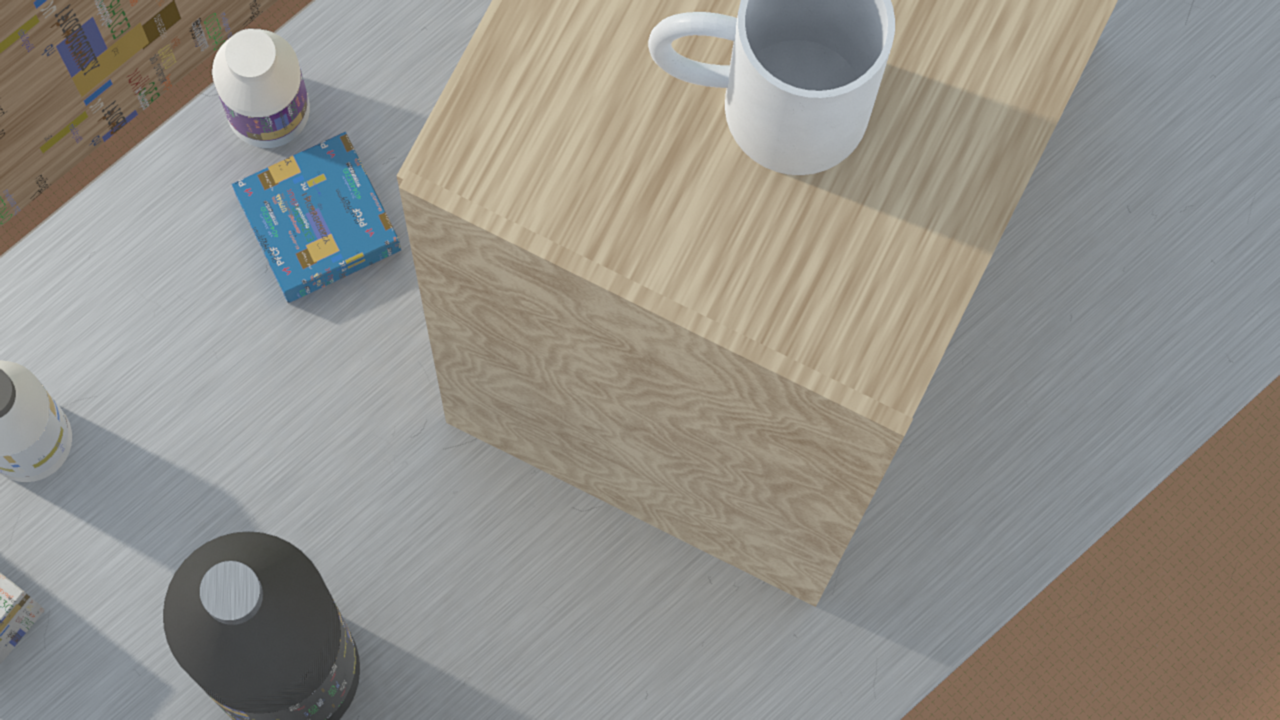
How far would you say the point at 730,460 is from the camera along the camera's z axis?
1567 millimetres

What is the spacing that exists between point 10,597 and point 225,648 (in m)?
0.253

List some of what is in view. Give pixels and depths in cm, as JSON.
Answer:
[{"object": "bottle", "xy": [261, 630], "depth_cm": 155.3}]

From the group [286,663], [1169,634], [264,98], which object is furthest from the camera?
[1169,634]

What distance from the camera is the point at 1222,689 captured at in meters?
2.776

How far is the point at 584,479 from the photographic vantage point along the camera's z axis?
5.959 ft

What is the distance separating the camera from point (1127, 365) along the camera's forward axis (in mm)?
1880

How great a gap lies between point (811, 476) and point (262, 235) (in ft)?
1.609

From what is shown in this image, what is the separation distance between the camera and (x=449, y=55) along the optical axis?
1917mm

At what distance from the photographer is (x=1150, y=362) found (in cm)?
188.1

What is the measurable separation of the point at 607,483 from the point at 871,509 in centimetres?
17.4

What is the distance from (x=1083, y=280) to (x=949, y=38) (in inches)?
20.91

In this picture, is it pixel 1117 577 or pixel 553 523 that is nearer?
pixel 553 523

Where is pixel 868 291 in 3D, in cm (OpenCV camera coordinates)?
(10.3, -3.1, 135.9)

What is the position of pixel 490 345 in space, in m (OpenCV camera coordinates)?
(-0.078, -0.008, 1.588)

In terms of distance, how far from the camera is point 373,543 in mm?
1845

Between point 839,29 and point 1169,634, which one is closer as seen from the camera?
point 839,29

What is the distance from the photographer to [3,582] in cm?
176.2
